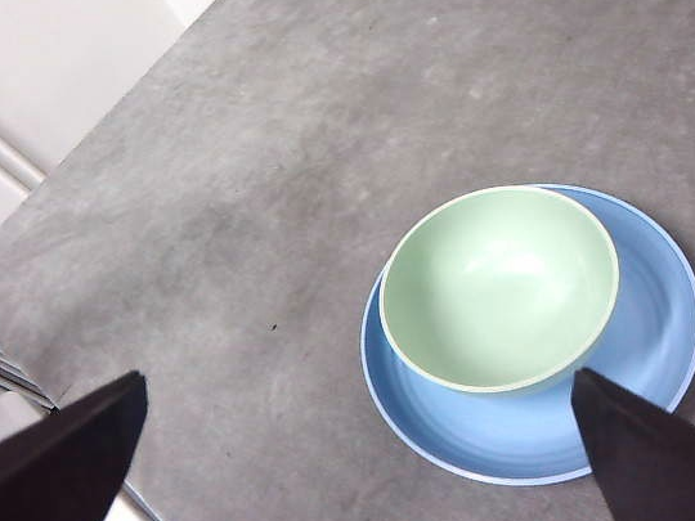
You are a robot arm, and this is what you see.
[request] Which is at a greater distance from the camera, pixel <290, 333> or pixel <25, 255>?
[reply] Pixel <25, 255>.
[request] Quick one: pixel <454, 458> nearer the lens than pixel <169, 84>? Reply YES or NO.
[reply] YES.
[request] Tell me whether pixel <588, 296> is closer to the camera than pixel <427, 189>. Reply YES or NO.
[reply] YES.
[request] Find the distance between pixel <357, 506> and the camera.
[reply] 0.356m.
